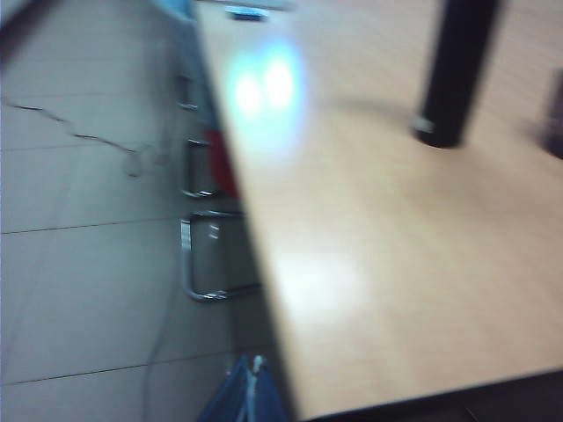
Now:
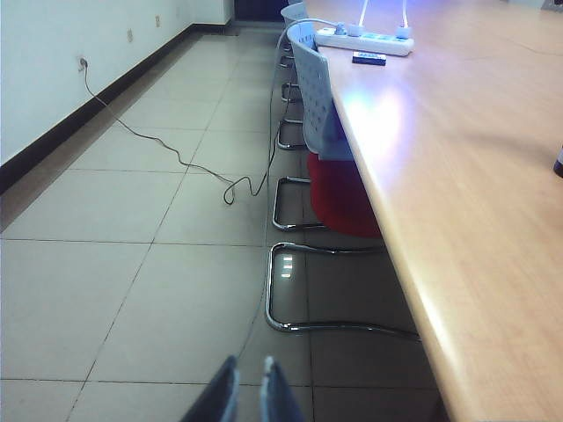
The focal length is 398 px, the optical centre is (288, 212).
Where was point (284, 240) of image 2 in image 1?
[200, 208]
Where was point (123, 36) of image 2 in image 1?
out of view
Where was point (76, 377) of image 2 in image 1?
out of view
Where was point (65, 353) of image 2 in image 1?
out of view
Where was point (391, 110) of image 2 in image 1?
[269, 78]
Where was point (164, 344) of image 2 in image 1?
[79, 334]
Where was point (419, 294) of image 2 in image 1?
[274, 288]
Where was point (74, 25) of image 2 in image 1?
out of view
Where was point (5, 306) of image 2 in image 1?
out of view
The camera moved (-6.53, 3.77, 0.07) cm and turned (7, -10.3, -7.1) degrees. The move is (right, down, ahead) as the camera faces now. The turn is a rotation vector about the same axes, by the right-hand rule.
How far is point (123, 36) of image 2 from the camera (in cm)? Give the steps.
In image 1: out of view, so can't triangulate
Depth: about 313.7 cm
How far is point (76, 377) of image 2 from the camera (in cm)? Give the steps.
In image 1: out of view, so can't triangulate
Depth: about 111.0 cm
